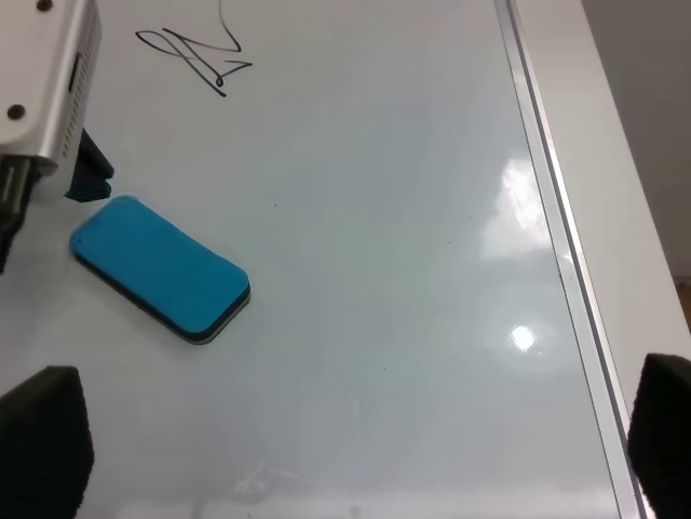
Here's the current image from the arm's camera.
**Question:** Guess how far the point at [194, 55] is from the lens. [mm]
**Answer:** 533mm

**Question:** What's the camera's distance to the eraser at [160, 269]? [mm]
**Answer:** 392mm

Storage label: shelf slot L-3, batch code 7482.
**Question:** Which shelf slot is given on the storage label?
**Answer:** The shelf slot is L-3.

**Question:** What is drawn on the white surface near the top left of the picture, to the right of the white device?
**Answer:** A black scribble

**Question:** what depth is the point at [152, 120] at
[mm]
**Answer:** 489mm

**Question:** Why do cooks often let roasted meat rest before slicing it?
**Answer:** Resting helps the meat keep more of its juices when it is cut.

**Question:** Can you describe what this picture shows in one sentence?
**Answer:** A blue and black eraser lies on a glossy white surface with a black scribble, with part of a white device at the upper left and dark gripper fingers at the lower edges.

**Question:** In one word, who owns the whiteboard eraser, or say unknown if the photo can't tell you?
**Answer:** Unknown

